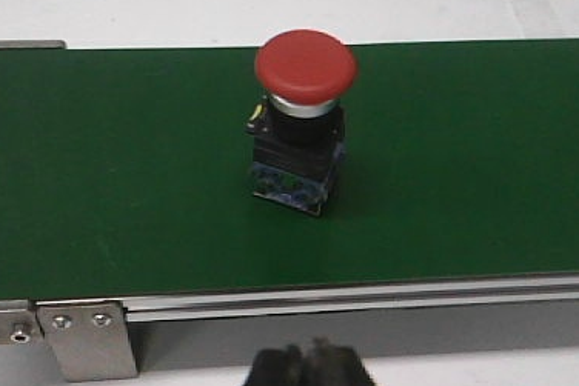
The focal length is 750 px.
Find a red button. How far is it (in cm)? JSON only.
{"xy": [305, 66], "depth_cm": 28.2}
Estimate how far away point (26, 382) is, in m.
0.356
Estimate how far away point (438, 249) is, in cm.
32.9
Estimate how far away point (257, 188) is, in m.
0.335
